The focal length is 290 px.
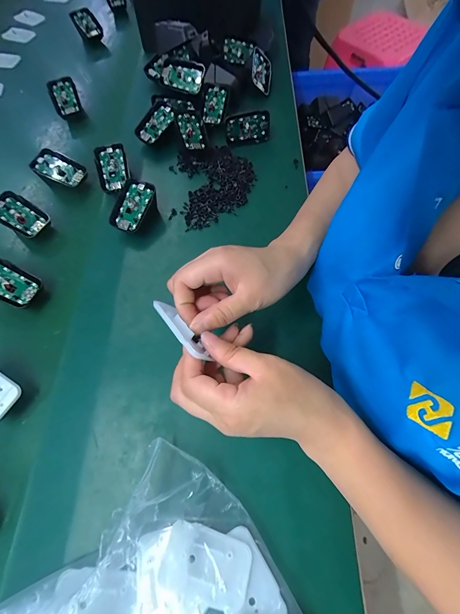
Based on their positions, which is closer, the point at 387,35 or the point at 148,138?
the point at 148,138

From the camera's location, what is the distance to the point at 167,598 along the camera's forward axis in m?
0.23

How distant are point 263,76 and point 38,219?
0.44 m

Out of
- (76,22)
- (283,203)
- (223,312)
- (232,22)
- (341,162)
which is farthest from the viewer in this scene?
(76,22)

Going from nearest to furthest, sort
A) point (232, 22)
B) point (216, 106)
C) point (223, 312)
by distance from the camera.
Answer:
point (223, 312) → point (216, 106) → point (232, 22)

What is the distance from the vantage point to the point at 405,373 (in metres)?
0.17

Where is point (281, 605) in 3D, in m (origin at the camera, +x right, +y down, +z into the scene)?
(0.040, 0.233, 0.223)

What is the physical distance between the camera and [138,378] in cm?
30.8

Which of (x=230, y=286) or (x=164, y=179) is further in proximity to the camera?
(x=164, y=179)

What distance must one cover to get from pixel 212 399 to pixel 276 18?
2.533 feet

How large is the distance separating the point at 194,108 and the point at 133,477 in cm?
51.3

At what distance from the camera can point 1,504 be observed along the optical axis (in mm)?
270

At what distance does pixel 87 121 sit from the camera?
0.52 m

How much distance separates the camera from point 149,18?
0.52 m

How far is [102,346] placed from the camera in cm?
32.5

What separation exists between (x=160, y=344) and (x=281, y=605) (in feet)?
0.82

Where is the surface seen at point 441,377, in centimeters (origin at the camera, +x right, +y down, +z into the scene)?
(11.1, 3.7, 15.0)

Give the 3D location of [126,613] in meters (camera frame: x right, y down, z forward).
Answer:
(-0.081, 0.240, 0.223)

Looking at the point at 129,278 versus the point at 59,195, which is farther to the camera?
the point at 59,195

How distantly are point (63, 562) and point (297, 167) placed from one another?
0.53m

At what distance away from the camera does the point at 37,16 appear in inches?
24.56

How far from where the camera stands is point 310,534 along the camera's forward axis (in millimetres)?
261

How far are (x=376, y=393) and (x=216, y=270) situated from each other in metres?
0.15
